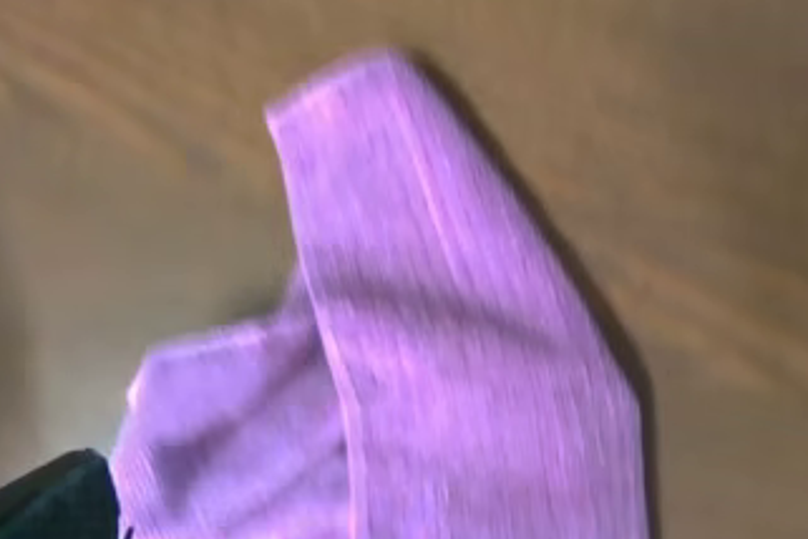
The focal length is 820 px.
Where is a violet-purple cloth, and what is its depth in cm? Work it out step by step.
Pixel: (388, 431)
Edge pixels: (147, 360), (612, 360)
Apparent span = 612 - 147 = 465 px
Actual span ≈ 19.5 cm
Distance = focal length · actual span / apparent span = 820 · 19.5 / 465 = 34.4 cm
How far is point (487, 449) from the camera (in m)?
0.332
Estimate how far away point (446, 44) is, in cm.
37.8
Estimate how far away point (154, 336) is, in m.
0.349
